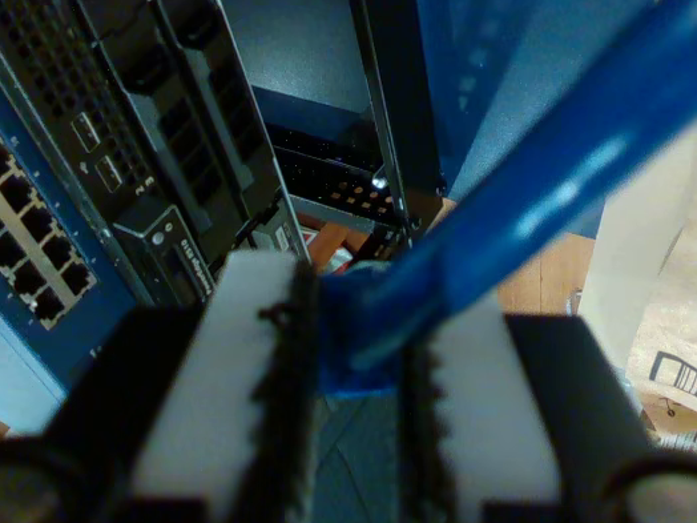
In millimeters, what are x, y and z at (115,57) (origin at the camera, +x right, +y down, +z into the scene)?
(-76, -66, 270)

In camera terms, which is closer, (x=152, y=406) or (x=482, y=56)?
(x=152, y=406)

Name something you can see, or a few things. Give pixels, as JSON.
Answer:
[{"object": "thin bright-blue Ethernet cable", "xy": [543, 174]}]

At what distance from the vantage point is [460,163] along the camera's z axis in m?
0.506

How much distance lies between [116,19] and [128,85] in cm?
2.2

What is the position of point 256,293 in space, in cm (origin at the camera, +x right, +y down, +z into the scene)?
(-1.1, 0.4, 9.6)

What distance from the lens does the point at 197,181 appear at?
31.4 cm

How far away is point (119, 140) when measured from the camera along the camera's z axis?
0.284m

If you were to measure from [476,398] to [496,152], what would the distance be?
41.9 cm

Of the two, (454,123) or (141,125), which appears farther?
(454,123)

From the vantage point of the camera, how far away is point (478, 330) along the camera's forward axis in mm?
89

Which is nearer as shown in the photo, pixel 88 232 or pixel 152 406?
pixel 152 406

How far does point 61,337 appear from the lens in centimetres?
30.0

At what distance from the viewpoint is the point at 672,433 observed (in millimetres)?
478

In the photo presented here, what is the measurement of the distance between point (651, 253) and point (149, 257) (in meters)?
0.246

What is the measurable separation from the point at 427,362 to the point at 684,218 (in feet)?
1.077

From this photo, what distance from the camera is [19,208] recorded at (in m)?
0.271

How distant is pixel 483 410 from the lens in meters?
0.075
